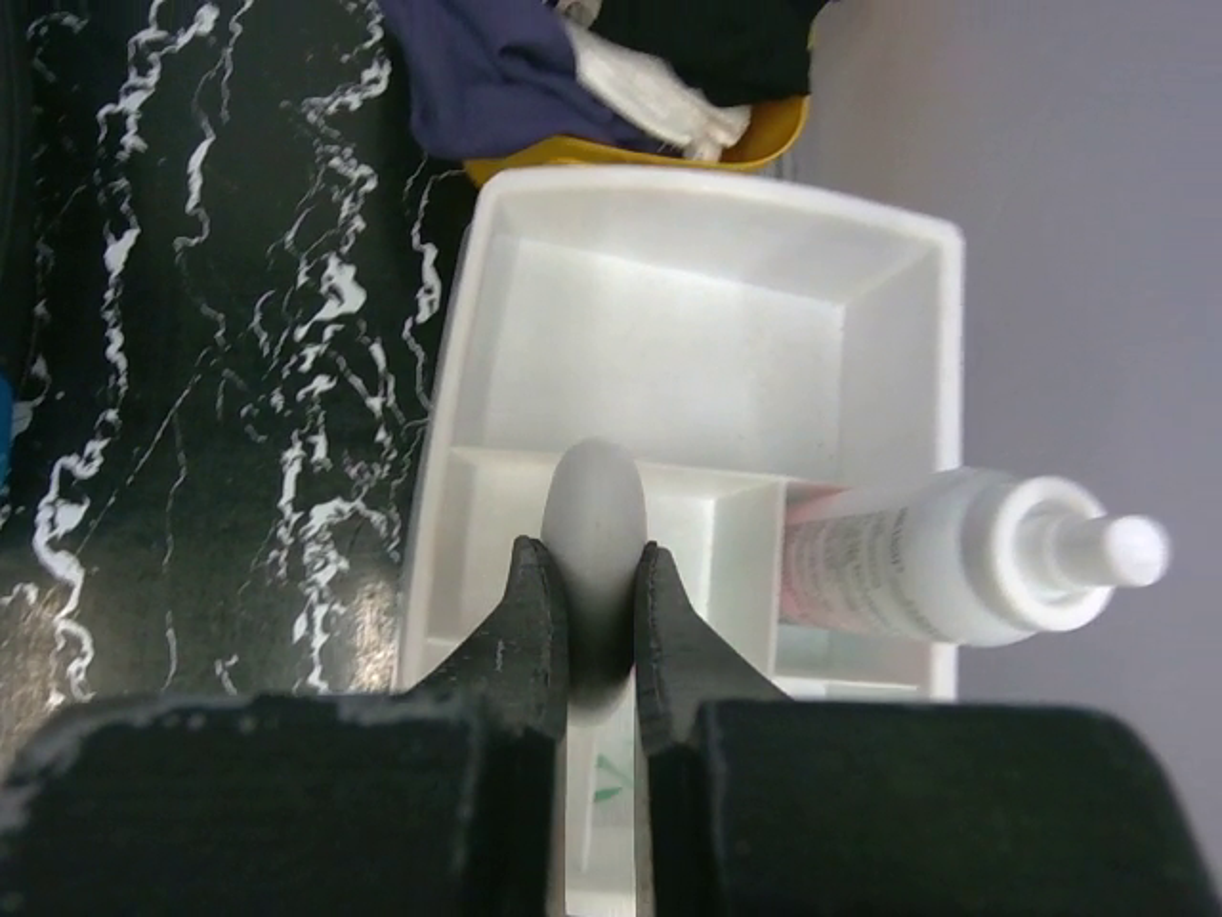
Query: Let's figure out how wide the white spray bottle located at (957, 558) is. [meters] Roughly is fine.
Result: 0.04 m.
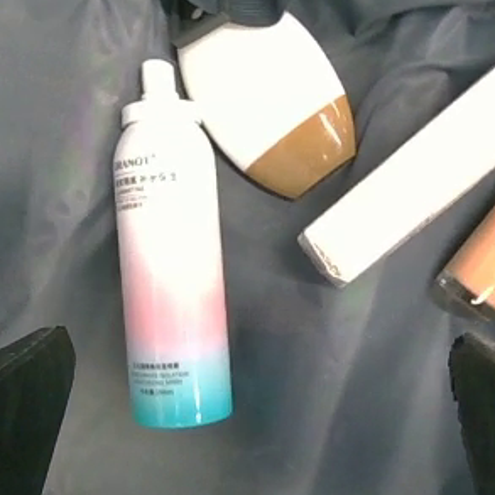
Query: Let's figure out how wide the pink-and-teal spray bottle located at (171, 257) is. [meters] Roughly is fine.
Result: 0.04 m.
